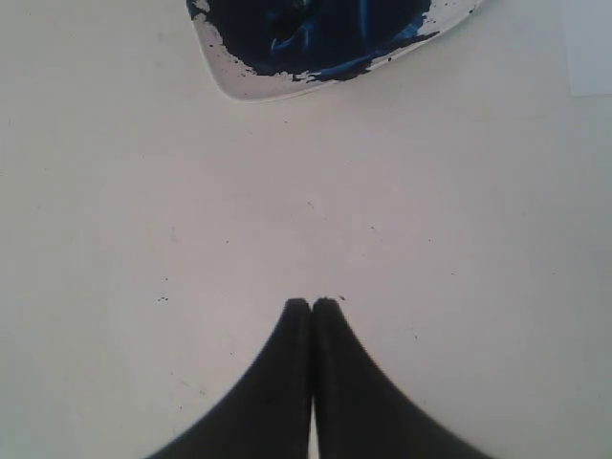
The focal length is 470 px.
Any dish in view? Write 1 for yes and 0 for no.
1
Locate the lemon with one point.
no lemon in view
